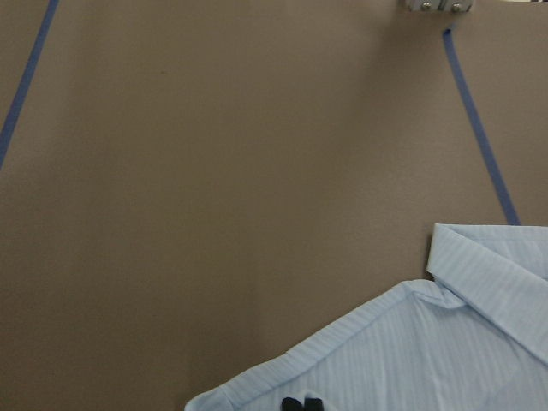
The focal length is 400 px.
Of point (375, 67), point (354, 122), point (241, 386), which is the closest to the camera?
point (241, 386)

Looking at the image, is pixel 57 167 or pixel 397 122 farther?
pixel 397 122

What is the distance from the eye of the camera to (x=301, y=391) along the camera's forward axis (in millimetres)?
240

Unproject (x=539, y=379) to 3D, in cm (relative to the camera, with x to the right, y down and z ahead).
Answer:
(16.6, 10.8, 24.8)

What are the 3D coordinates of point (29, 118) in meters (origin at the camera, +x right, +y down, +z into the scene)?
(-0.205, -0.075, 0.333)

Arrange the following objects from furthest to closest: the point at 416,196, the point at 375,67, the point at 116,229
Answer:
1. the point at 375,67
2. the point at 416,196
3. the point at 116,229

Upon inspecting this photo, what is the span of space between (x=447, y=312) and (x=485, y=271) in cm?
4.4

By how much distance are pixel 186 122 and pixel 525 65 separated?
33.0 centimetres

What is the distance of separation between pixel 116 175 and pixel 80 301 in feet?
0.325

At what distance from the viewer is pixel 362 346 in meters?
0.255

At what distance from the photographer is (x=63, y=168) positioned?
0.311 meters

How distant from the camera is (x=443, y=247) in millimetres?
290

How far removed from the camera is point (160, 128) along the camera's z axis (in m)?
0.333

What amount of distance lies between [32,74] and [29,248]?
17.4 centimetres

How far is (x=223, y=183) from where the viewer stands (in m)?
0.311

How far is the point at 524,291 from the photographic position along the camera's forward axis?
27.7 cm

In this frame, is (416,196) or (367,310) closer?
(367,310)

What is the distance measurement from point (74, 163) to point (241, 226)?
14.3 centimetres

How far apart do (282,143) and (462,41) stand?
225mm

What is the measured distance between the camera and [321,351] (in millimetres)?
252

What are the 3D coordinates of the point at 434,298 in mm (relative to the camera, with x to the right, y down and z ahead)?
(109, 62, 272)

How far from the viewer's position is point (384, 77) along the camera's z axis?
37.1 cm

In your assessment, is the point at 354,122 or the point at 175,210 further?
the point at 354,122
